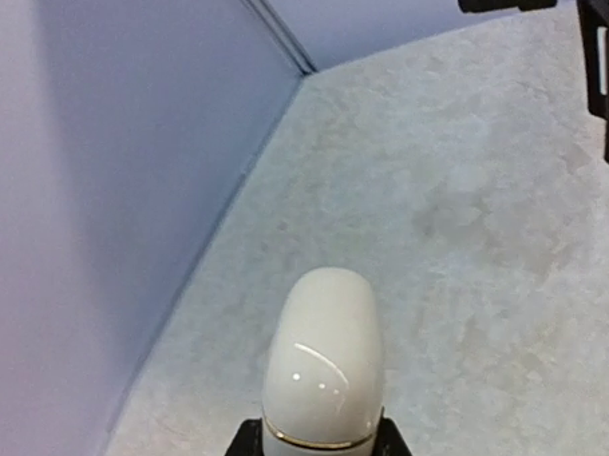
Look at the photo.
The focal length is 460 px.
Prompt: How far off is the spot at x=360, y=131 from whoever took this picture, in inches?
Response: 25.0 inches

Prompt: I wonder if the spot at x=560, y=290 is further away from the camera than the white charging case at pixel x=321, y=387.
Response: yes

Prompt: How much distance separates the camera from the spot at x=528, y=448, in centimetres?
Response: 26.7 centimetres

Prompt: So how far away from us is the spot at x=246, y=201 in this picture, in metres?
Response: 0.704 metres

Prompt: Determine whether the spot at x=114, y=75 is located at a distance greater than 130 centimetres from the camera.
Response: no

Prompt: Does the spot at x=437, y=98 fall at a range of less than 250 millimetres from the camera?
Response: no

